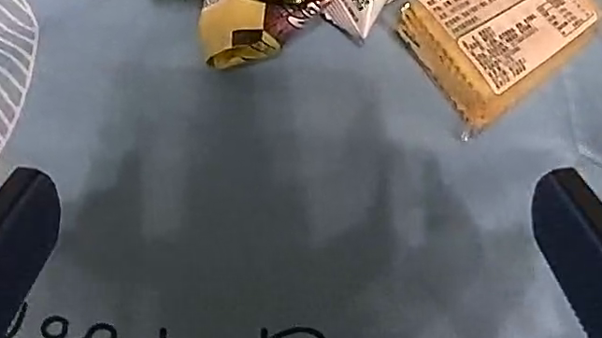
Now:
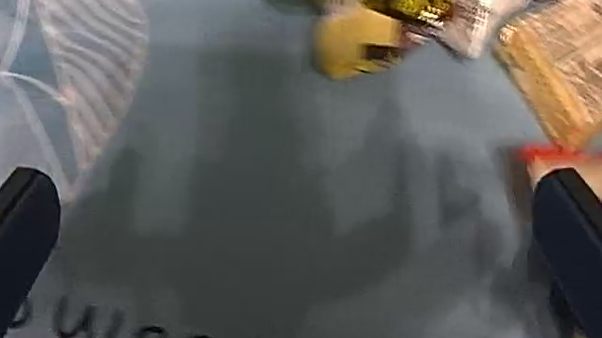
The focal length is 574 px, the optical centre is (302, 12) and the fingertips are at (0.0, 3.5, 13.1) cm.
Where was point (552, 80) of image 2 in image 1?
[454, 54]
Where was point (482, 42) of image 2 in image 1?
[373, 21]
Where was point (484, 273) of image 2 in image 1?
[394, 253]
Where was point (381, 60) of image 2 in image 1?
[257, 44]
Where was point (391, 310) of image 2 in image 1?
[295, 294]
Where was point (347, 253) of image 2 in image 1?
[244, 238]
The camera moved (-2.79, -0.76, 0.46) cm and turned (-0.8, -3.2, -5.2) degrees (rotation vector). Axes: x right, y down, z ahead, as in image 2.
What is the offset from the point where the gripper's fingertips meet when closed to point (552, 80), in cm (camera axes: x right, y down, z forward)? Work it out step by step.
In image 1: (454, 54)
Lens distortion: too large to triangulate
Estimated depth ≈ 20.3 cm
Right of the camera ≈ 9.5 cm
Down from the camera ≈ 2.6 cm
From the fingertips = (right, down, depth) − fingertips = (9.5, 2.6, 20.3) − (0.0, 3.5, 13.1) = (9.5, -0.9, 7.2) cm
Would the fingertips close on that exact spot? no
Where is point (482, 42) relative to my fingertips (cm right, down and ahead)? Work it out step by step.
In image 1: (373, 21)
Lens distortion: too large to triangulate
Estimated depth ≈ 20.1 cm
Right of the camera ≈ 6.5 cm
Down from the camera ≈ 1.1 cm
From the fingertips = (right, down, depth) − fingertips = (6.5, 1.1, 20.1) − (0.0, 3.5, 13.1) = (6.5, -2.4, 7.0) cm
Would the fingertips close on that exact spot? no
